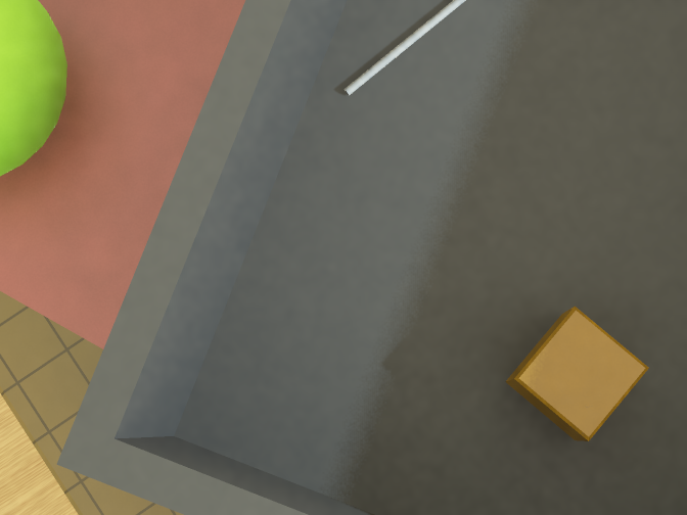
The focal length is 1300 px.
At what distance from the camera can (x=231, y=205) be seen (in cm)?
43.9

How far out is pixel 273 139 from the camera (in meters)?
0.474

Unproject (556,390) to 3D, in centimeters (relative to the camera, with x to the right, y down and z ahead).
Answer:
(7.7, 4.8, 46.9)

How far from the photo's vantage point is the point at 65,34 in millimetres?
530

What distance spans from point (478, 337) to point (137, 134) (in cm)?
15.9

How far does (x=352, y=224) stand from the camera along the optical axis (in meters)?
0.514

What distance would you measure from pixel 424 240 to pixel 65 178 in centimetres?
14.6

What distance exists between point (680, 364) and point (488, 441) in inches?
3.18

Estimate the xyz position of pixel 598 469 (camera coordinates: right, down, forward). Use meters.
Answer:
(0.098, 0.082, 0.499)

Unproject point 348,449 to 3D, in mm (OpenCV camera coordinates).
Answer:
(2, 74, 503)

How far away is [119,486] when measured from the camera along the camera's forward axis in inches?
15.24

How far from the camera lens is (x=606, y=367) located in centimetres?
47.0

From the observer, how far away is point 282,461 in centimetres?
50.3

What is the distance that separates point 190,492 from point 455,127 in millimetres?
201

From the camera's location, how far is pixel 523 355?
19.92 inches

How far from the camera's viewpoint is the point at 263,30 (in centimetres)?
40.4
